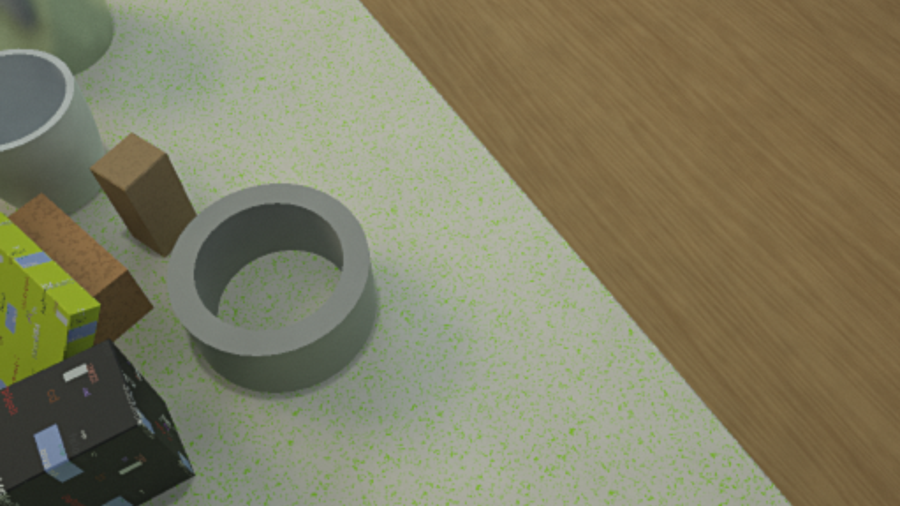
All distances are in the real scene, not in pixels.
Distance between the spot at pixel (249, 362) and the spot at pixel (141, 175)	115 mm
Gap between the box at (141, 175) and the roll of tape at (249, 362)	28 mm
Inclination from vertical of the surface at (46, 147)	1 deg
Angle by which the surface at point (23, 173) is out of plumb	3 deg
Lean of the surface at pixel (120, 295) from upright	0 deg
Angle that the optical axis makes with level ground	58 deg
